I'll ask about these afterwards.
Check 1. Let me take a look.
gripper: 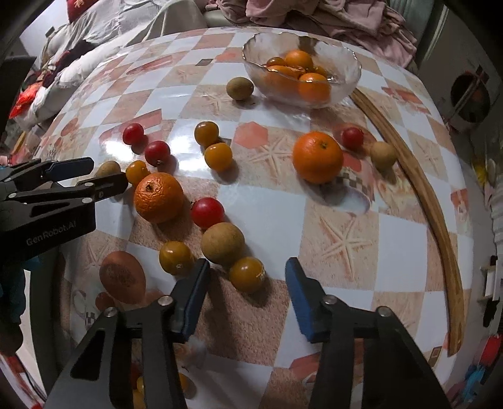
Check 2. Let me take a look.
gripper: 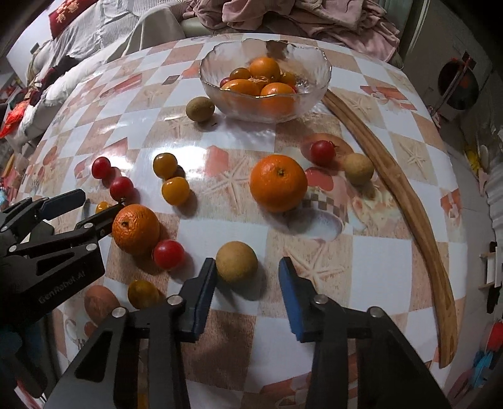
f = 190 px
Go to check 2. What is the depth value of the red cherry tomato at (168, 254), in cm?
11.5 cm.
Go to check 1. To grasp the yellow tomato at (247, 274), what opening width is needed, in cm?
2.2 cm.
